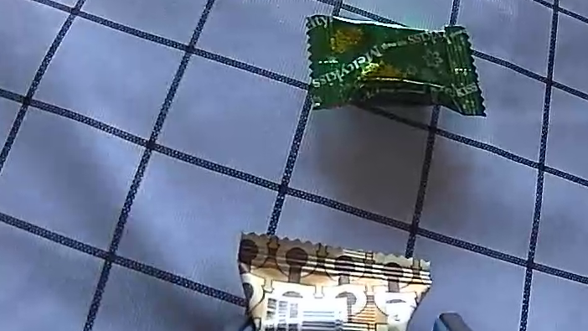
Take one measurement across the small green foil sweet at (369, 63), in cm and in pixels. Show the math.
Real span ≈ 5.6 cm
Endpoints: (309, 60), (475, 69)
Apparent span = √((475 - 309)² + (69 - 60)²) = 166 px
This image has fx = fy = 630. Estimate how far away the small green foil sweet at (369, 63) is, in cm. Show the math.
Distance = focal length × real span / apparent span = 630 × 5.6 / 166 = 21.3 cm
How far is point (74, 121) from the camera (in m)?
0.172
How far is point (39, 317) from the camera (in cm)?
14.9
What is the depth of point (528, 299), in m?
0.191
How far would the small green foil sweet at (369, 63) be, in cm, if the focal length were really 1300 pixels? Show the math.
Distance = focal length × real span / apparent span = 1300 × 5.6 / 166 = 43.9 cm
